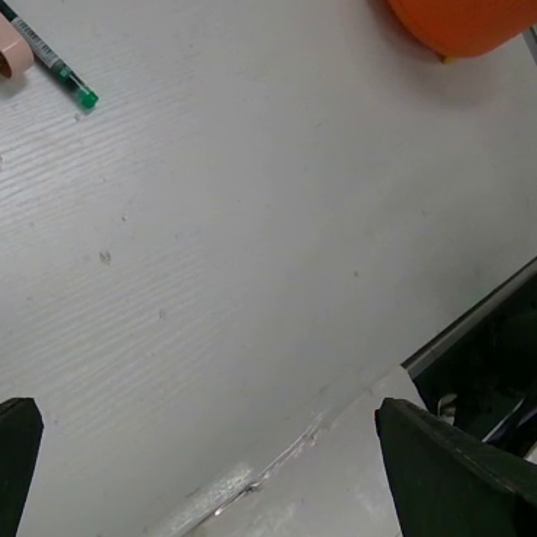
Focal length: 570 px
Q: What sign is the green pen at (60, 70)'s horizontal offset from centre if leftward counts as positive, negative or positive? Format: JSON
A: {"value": "positive"}
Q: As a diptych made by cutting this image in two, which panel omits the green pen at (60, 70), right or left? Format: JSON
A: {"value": "right"}
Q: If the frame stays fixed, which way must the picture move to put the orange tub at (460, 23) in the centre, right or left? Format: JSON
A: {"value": "left"}
